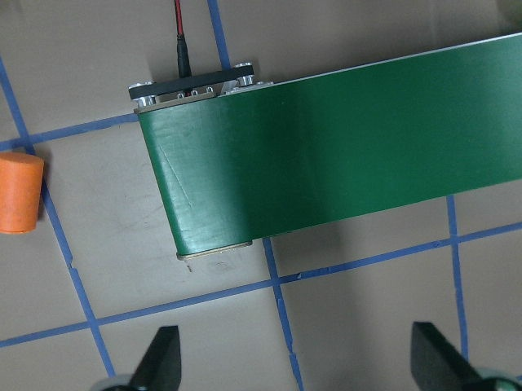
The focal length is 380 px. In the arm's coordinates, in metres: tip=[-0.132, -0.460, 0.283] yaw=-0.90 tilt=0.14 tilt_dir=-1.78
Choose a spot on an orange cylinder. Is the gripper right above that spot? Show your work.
Orange cylinder: at (20, 169)
Spot straight below the gripper: (256, 204)
Error right in the image ≈ -0.242 m
Error up in the image ≈ 0.040 m
Image right, in the arm's axes = (cos(yaw), sin(yaw)) = (cos(-0.90), sin(-0.90)) = (0.622, -0.783)
Image up, in the arm's axes = (-sin(yaw), cos(yaw)) = (0.783, 0.622)
Move = error right × image right + error up × image up = -0.242 × (0.622, -0.783) + 0.040 × (0.783, 0.622) = (-0.119, 0.214) m
Goal = tip + move = (-0.132, -0.460) + (-0.119, 0.214) = (-0.251, -0.246) m
Length of the move = √((-0.119)² + 0.214²) = 0.245 m
Lined up (within 0.02 m)? 0.245 ≥ 0.02, so no
